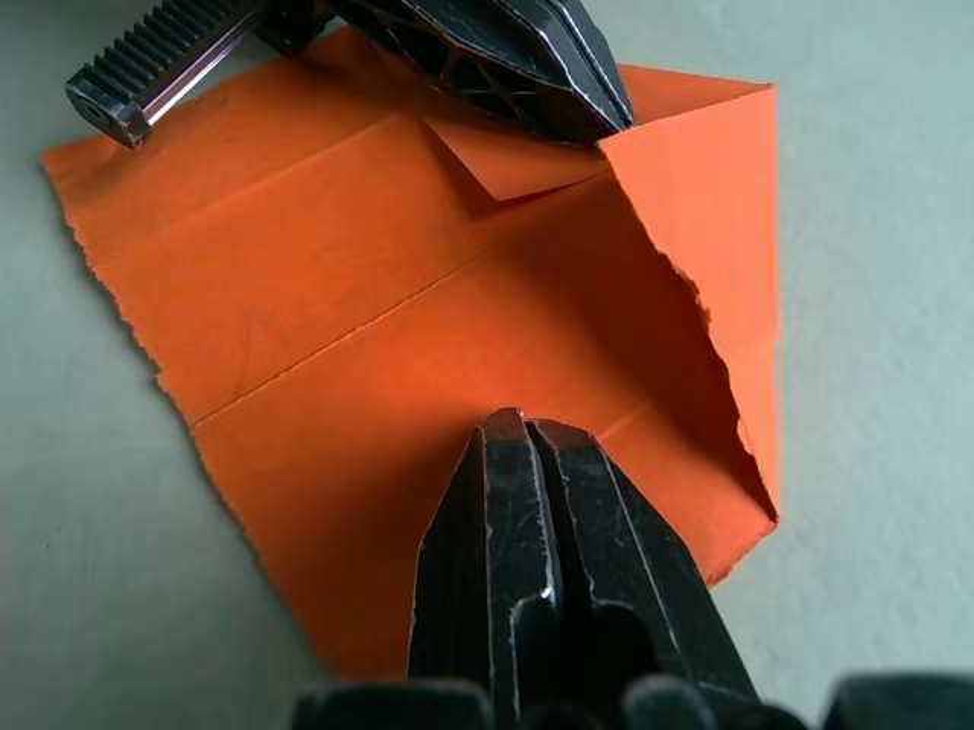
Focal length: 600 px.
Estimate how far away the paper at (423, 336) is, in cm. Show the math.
True span: about 12.6 cm
Endpoints: (179, 409), (776, 231)
Apparent span = sqrt((776 - 179)^2 + (409 - 231)^2) = 623 px
Depth = focal length * true span / apparent span = 600 * 12.6 / 623 = 12.1 cm
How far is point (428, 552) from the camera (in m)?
0.067
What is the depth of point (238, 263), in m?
0.121
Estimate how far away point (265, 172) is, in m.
0.131
